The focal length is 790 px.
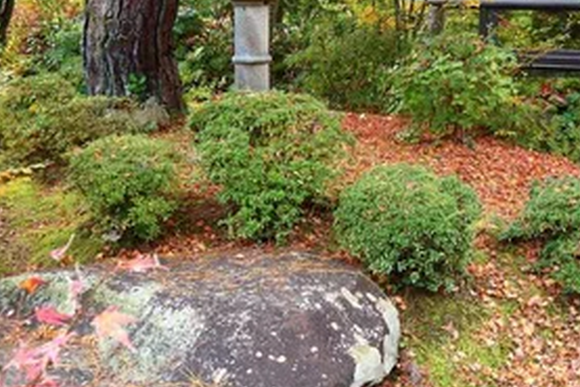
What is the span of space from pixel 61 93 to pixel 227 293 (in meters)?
2.67

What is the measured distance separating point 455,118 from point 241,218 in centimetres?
246

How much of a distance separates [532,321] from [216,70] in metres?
5.16

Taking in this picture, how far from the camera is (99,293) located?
3091mm

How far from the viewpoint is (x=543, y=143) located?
620 centimetres

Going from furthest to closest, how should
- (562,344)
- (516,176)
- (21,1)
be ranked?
(21,1)
(516,176)
(562,344)

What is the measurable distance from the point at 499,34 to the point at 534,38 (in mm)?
1019

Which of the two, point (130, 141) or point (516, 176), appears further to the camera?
point (516, 176)

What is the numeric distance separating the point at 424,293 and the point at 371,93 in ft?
11.5

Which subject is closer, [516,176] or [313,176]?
[313,176]

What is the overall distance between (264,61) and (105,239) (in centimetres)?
219

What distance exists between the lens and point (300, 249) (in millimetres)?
3698

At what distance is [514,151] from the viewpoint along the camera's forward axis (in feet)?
19.0

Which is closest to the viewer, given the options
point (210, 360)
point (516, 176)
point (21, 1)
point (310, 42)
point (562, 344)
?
point (210, 360)

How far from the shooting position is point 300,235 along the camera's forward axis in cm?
387

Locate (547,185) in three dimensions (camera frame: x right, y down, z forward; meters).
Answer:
(1.33, -0.05, 4.21)

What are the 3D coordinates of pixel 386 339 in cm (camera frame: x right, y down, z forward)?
(37, 56, 313)

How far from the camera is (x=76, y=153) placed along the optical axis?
152 inches

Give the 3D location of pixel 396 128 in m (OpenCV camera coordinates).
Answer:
(0.81, -0.50, 6.10)

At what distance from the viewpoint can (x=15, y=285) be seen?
10.4 ft

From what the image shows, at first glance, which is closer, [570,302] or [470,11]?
[570,302]

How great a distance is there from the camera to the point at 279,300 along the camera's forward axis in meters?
3.06

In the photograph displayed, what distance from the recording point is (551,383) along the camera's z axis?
335 cm
